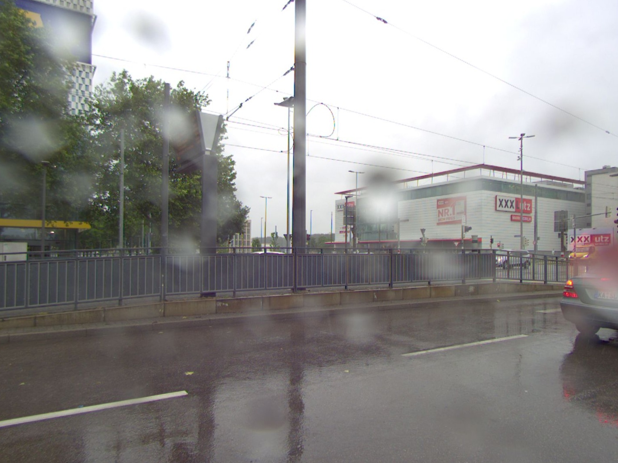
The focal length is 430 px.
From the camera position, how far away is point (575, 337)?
6.74 meters

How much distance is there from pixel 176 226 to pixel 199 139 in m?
30.4

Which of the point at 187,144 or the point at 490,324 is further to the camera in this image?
the point at 490,324

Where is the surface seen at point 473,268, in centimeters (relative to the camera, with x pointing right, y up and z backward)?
(479, -105, -1270)

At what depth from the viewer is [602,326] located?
6579mm

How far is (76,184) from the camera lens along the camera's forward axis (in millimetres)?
30844

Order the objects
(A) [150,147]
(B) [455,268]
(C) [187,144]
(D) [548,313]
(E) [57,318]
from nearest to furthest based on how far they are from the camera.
(E) [57,318], (D) [548,313], (C) [187,144], (B) [455,268], (A) [150,147]

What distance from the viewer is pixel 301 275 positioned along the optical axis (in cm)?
922

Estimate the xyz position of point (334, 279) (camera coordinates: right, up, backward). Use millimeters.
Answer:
(575, -1076, -9938)

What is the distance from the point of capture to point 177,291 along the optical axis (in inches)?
307

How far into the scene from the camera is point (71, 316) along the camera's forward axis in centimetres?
668

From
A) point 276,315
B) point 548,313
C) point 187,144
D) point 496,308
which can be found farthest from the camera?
point 496,308

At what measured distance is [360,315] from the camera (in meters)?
9.77

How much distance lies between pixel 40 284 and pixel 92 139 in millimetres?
34843

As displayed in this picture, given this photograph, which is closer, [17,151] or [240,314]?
[240,314]

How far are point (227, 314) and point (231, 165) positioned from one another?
33.1m

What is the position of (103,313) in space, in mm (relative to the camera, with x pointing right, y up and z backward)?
(-3458, -1325, -6969)

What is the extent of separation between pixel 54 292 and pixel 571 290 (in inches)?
329

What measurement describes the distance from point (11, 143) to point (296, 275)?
28.3 m

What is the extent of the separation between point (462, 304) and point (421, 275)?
1.31m

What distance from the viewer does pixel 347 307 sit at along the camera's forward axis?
922cm

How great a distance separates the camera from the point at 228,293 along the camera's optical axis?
8.36m

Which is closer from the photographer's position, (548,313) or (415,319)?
(548,313)
